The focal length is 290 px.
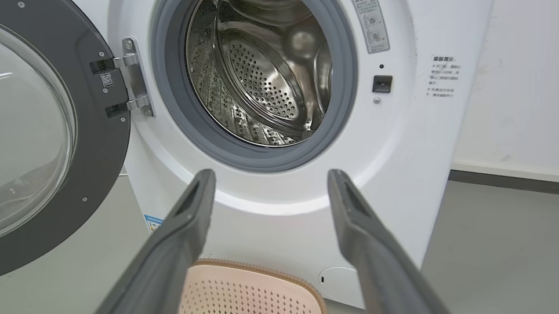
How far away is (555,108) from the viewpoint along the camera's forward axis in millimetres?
811

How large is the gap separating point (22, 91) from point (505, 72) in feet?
3.539

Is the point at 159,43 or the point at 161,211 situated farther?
the point at 161,211

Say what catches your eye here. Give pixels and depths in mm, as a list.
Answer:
- washing machine [273,204]: 539 mm
- cream perforated laundry basket [250,298]: 564 mm

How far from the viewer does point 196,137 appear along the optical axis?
53.7 centimetres

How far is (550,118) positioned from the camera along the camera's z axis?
825mm

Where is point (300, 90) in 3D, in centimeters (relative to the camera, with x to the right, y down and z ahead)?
(5.7, -18.6, 81.7)

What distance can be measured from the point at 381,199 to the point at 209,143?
313mm

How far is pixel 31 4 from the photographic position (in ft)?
1.165

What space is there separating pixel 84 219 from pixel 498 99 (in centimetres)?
107.5

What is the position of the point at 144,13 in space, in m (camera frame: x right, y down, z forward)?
(-0.217, -0.230, 0.450)

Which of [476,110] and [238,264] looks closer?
[238,264]

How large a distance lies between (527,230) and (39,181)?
1.116 meters

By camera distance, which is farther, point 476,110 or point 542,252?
point 476,110

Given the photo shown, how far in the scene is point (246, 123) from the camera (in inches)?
32.89

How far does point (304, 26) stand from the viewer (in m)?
0.740

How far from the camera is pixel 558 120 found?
820mm

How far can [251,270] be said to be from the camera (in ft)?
1.769
